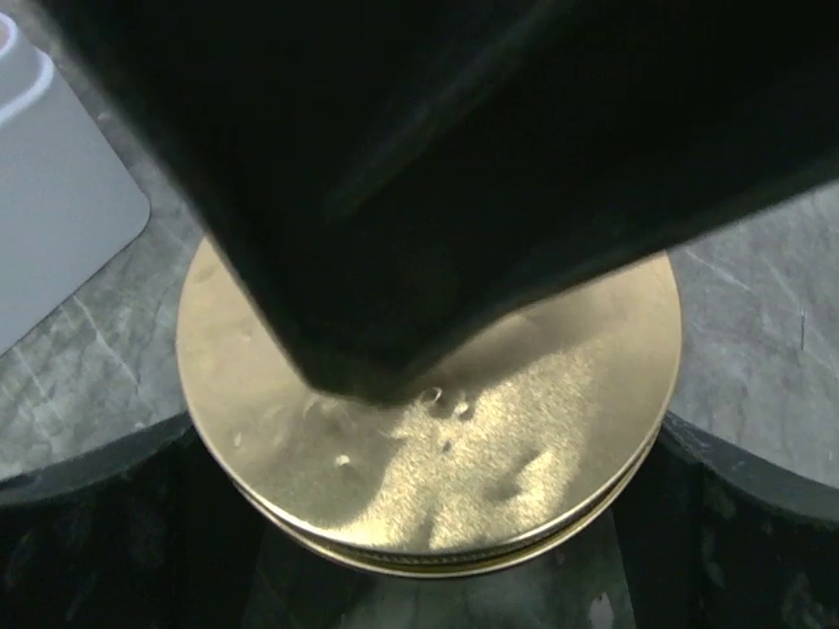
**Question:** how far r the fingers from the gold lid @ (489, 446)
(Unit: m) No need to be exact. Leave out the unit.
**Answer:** 0.07

